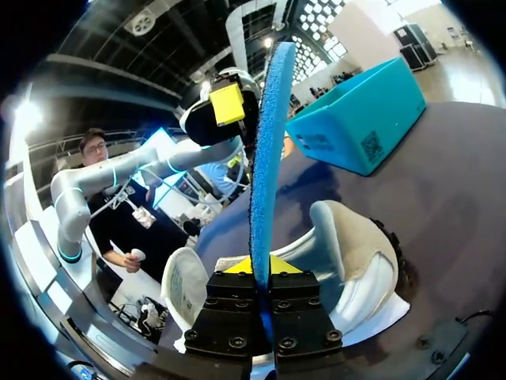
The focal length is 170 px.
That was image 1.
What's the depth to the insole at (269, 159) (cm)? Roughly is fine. Close to 7 centimeters.
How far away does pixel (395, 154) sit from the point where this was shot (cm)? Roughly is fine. Approximately 23 centimeters.
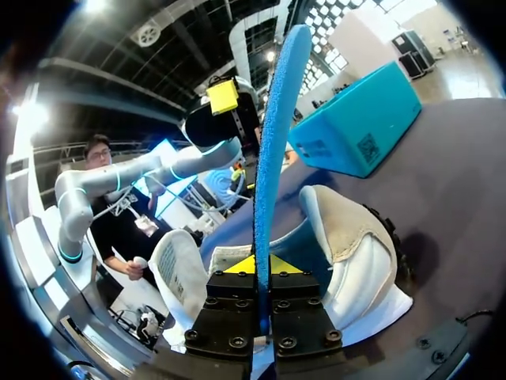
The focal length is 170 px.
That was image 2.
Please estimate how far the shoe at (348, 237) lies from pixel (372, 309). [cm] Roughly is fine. I'd say 6 centimeters.
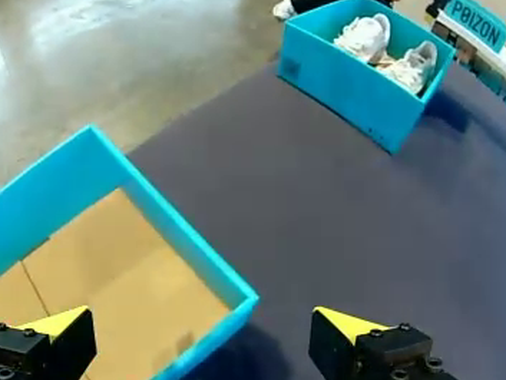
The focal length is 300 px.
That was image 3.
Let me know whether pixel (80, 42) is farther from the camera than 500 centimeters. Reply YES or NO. NO
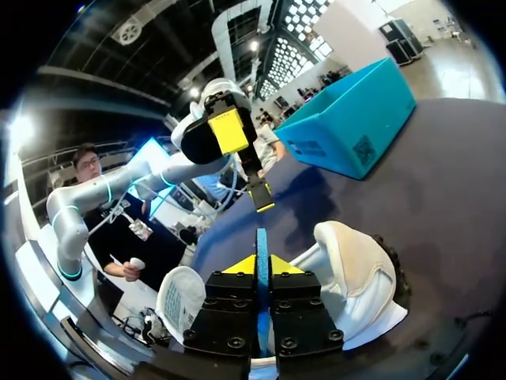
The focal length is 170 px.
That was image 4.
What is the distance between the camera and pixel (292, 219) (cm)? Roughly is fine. I'd say 36 centimeters.
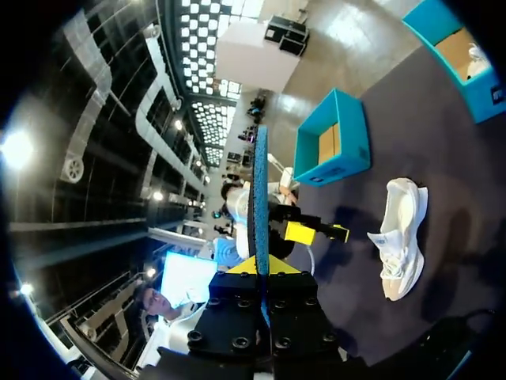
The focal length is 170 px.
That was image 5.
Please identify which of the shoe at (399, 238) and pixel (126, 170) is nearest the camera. The shoe at (399, 238) is closer.
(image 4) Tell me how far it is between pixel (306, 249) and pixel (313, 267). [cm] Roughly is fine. About 13 centimeters, straight-line.
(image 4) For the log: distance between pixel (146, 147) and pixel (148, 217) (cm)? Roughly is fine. Somewhere around 117 centimeters.
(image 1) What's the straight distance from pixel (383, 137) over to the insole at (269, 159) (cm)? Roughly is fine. About 29 centimeters.
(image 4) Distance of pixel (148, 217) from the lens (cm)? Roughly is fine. The camera is 82 centimeters from pixel (148, 217).
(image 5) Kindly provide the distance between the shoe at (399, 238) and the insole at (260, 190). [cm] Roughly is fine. Approximately 30 centimeters.
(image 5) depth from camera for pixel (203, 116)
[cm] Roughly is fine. 735 centimeters or so.
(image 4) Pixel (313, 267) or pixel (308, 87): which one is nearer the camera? Pixel (313, 267), I think.
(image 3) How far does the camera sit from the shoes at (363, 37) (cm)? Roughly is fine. The depth is 60 centimeters.
